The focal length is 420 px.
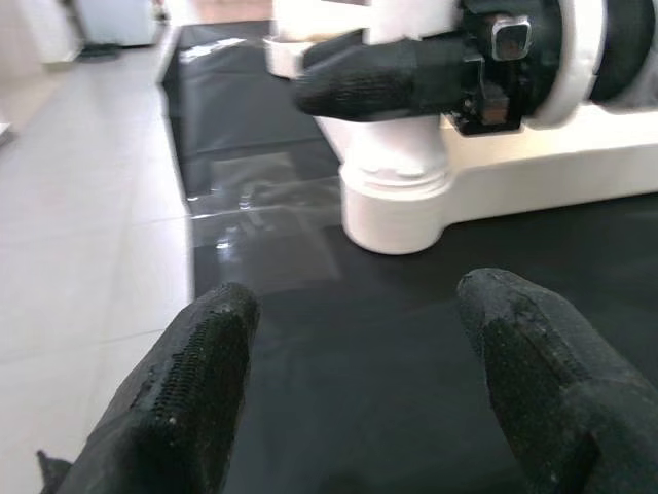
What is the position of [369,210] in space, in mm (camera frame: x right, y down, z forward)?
(22, -20, 226)

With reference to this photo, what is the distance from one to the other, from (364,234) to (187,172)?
172 millimetres

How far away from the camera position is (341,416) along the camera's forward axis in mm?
166

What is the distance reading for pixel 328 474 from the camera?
147 millimetres

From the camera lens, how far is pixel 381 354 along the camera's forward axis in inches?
7.39

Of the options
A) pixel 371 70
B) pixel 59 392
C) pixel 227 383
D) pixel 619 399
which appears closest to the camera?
pixel 619 399

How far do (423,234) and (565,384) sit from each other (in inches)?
6.88

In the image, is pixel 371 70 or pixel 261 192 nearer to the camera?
pixel 371 70

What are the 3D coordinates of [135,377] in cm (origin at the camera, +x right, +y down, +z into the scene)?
(-3.1, 2.1, 6.6)

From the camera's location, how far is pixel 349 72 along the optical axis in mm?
156

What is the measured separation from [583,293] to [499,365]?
17.2 centimetres

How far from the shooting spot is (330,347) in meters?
0.190

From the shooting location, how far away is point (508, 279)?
0.087 m

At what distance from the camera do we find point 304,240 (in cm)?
25.5

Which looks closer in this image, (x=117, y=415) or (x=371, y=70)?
(x=117, y=415)

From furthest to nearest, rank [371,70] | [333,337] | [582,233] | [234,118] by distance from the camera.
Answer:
1. [234,118]
2. [582,233]
3. [333,337]
4. [371,70]

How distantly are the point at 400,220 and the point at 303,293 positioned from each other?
0.065 m

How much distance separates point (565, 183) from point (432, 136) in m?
0.111

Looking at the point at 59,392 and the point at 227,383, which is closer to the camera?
the point at 227,383

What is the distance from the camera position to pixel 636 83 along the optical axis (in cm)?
14.5

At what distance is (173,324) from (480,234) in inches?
8.43

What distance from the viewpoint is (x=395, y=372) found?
181 millimetres

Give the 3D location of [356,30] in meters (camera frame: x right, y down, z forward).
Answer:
(0.015, -0.114, 0.215)
